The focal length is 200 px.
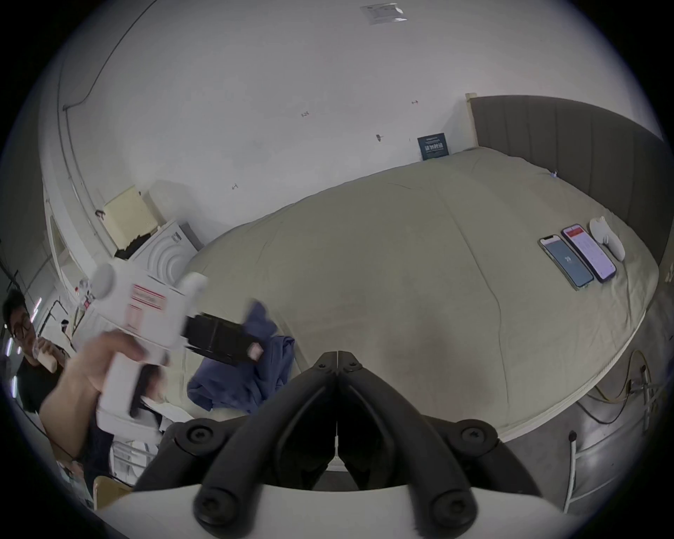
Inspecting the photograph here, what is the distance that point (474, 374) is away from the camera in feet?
0.631

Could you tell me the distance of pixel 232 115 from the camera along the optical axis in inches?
34.34

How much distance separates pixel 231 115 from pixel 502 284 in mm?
1479

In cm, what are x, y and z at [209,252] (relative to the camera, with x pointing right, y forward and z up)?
(-79.7, 108.5, 10.9)

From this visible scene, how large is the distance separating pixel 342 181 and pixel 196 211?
1185 millimetres

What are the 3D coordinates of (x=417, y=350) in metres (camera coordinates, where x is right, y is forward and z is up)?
(0.114, 0.254, -0.114)

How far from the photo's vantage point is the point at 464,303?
27.3 cm

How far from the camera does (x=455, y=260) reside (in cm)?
34.2

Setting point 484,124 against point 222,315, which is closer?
point 222,315

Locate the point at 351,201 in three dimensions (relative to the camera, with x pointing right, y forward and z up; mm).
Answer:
(58, 765, 274)

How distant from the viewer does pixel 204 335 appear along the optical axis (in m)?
0.213

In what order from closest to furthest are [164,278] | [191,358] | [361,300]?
[361,300] → [191,358] → [164,278]

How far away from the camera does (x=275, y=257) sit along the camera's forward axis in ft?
2.069

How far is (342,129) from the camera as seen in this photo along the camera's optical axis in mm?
942

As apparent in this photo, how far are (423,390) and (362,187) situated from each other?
0.837m

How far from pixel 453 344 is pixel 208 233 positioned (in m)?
1.778

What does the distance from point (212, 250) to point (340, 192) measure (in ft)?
2.828

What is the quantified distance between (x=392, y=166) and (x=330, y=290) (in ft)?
3.204

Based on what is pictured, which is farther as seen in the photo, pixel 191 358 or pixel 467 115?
pixel 467 115

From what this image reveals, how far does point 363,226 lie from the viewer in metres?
0.564

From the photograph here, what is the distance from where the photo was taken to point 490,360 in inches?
7.63

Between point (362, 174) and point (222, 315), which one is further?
point (362, 174)

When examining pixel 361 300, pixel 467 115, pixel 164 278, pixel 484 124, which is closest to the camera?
pixel 361 300
